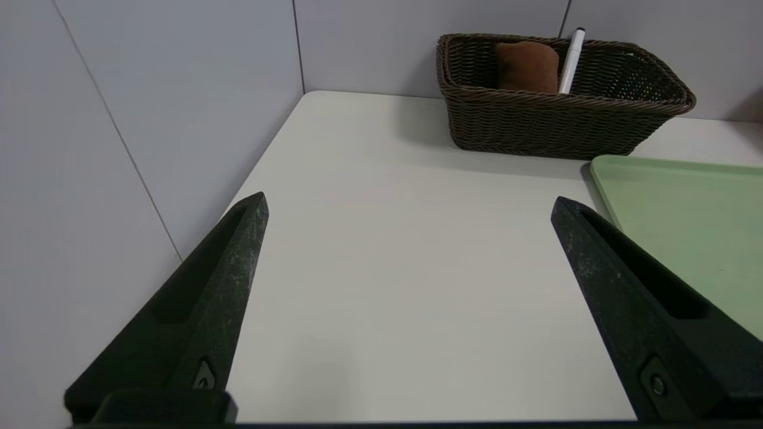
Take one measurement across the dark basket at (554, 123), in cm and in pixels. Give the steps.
Real size ≈ 28.1 cm
Edges: (441, 91), (694, 106)
Size in pixels = √((694 - 441)² + (106 - 91)²) = 253 px
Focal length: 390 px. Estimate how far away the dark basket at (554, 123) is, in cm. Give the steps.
Depth = focal length · real size / size in pixels = 390 · 28.1 / 253 = 43.3 cm
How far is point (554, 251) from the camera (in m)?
0.385
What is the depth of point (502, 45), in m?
0.544
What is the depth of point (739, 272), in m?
0.362
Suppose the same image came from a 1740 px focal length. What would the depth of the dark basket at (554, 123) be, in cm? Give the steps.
Depth = focal length · real size / size in pixels = 1740 · 28.1 / 253 = 193.3 cm
